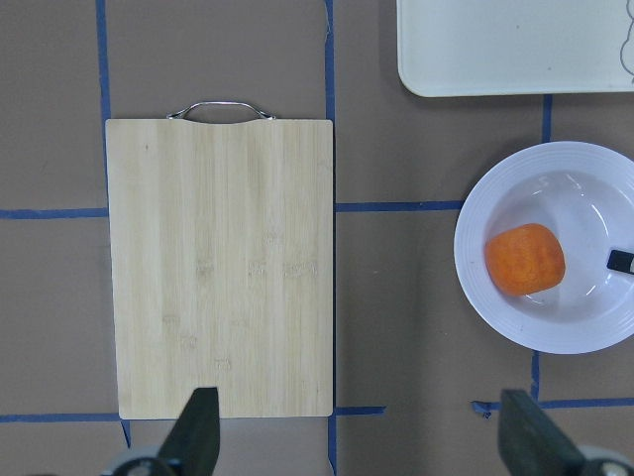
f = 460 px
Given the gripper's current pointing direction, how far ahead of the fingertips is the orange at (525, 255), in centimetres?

approx. 34.1 centimetres

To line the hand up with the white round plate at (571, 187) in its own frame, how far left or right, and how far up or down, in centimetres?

right: 25.7 centimetres, up: 7.5 centimetres

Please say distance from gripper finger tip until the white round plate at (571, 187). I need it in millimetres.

approx. 441 millimetres

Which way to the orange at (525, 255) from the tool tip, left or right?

right

